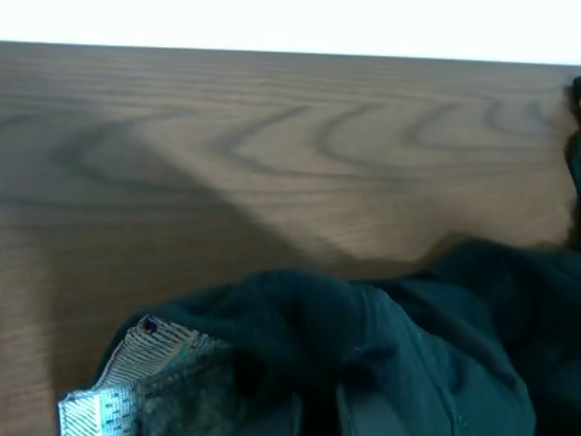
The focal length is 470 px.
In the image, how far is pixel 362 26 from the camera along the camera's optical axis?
0.456m

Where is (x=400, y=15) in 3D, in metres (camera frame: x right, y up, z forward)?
(0.112, 0.205, 0.457)

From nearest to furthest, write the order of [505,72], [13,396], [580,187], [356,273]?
[13,396], [356,273], [580,187], [505,72]

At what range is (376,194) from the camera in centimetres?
42.9

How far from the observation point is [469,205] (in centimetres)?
46.8

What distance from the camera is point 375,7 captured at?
0.436 meters

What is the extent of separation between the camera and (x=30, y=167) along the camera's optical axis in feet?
1.064

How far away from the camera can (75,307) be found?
299mm

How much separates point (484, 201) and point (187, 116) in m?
0.311

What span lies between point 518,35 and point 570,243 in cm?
26.4

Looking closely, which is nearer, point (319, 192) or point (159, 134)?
point (159, 134)

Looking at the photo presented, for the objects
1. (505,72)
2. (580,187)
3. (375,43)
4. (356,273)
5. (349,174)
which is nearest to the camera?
(356,273)

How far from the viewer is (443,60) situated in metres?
0.556

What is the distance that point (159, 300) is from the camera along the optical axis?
0.320 m

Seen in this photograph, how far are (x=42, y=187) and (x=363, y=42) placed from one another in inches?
13.17

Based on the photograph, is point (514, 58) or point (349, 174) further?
point (514, 58)

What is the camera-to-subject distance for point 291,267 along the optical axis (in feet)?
1.198

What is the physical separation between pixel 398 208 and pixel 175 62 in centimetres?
23.7

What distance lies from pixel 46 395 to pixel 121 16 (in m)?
0.271

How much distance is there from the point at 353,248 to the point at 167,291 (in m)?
0.156

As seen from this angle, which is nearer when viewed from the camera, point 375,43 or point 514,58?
point 375,43

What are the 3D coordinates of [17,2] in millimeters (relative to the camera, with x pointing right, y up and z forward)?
(-188, 149, 326)

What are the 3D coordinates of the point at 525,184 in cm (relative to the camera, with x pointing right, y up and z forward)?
(27.1, 3.9, 51.7)
